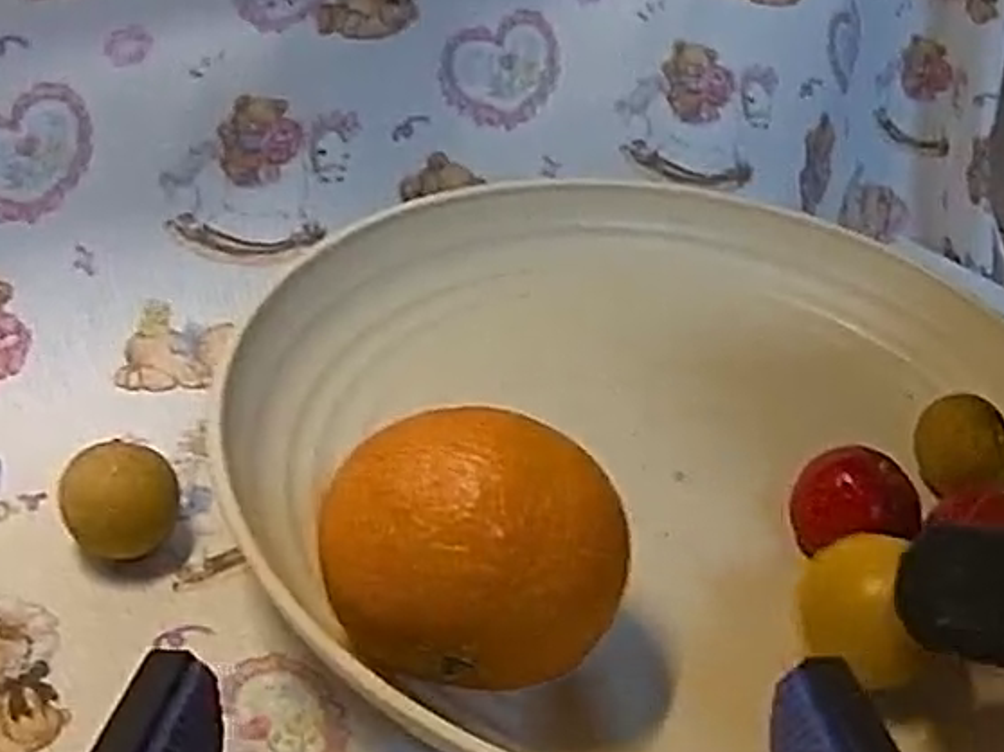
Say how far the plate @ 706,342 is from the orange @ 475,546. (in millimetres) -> About 131 mm.
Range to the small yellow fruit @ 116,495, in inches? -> I'd estimate 7.8 in.
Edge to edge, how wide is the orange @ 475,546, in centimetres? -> My estimate is 4.8 cm.
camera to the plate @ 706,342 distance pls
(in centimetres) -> The depth is 27.2 cm.
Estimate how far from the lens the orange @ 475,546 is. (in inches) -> Depth: 6.3 in.
